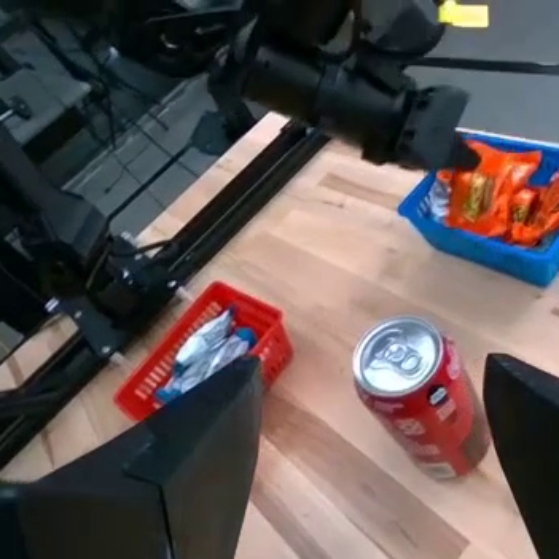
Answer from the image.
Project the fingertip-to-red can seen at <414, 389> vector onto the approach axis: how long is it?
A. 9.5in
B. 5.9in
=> B
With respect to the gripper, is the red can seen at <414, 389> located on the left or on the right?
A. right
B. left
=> A
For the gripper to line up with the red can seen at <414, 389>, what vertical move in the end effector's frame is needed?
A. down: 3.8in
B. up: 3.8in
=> A
